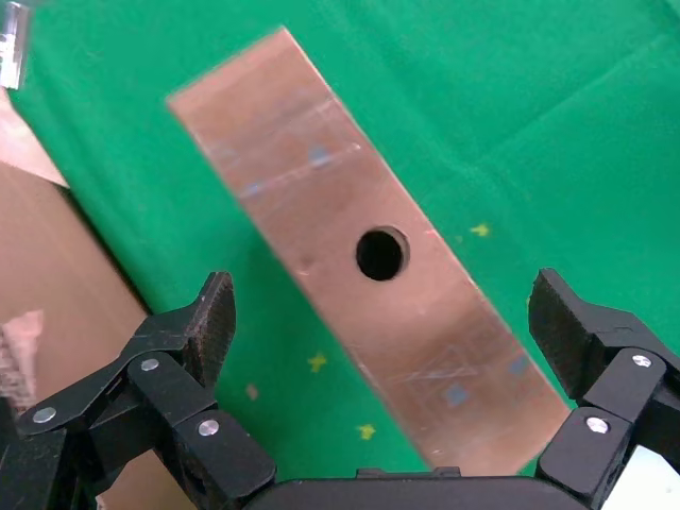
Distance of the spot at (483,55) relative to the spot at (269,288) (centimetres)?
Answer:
26.9 centimetres
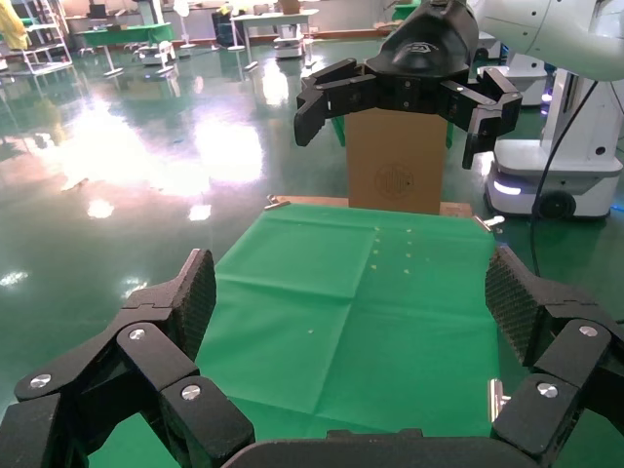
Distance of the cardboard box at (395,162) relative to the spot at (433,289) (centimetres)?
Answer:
95.7 centimetres
